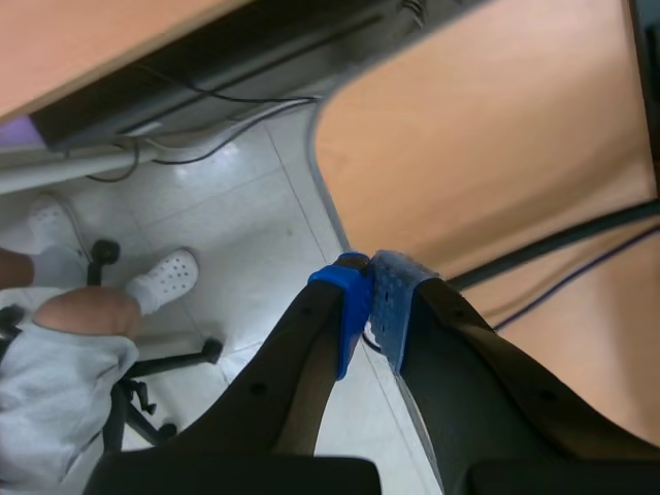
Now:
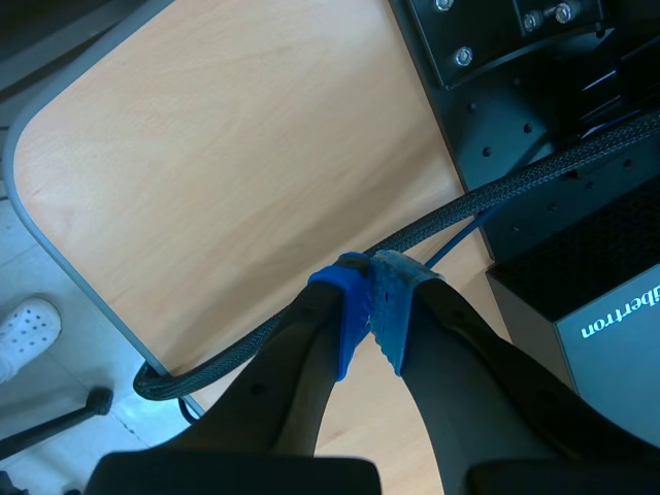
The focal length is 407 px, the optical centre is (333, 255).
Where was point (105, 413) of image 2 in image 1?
[214, 362]
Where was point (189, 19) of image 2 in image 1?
[471, 29]
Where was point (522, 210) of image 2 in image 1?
out of view
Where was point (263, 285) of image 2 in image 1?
[465, 243]
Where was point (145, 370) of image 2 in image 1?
hidden
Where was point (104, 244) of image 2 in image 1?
[358, 188]
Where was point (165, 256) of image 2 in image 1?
[399, 205]
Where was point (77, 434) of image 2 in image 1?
[186, 376]
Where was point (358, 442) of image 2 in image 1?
hidden
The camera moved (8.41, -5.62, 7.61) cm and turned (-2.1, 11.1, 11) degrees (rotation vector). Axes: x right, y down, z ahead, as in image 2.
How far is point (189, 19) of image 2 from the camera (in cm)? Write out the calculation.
Match in image 1: (471, 29)
Lens distortion: small
With the camera's turn undone = (471, 29) rotated by (2.1, -11.1, -11) degrees = (344, 3)
Disparity in x = 344 − 189 = 155 px
Pixels from centre = 344 − 333 = 11 px
Depth = (focal length × move right − pixels from centre × move ahead) / disparity = (407 × 8.41 − 11 × 7.61) / 155 = (3422.87 − 83.71) / 155 = 3339.16 / 155 = 21.5 cm
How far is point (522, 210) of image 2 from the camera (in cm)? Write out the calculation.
Match in image 1: out of view, so can't triangulate
Depth by eye ≈ 27.7 cm
